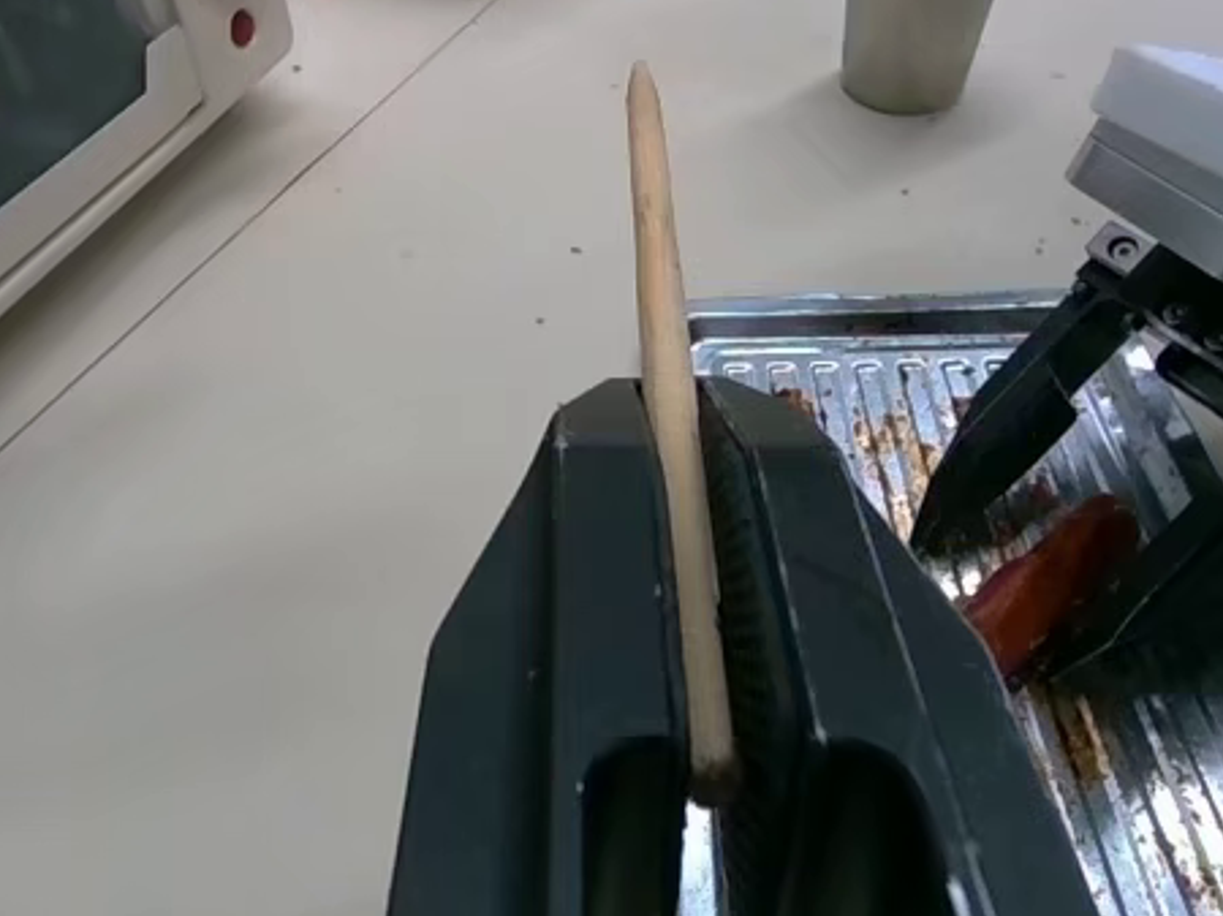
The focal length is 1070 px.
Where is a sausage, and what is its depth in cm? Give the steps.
Position in the image: (1031, 596)
Endpoints: (1024, 552), (1078, 605)
Apparent size = √((1078 − 1024)² + (605 − 552)²) = 76 px
Physical size ≈ 1.6 cm
Distance from the camera = focal length × physical size / apparent size = 1070 × 1.6 / 76 = 22.5 cm
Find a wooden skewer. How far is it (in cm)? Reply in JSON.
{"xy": [667, 379], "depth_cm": 9.5}
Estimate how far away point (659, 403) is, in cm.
9.2
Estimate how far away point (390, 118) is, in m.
0.417
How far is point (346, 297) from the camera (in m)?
0.344
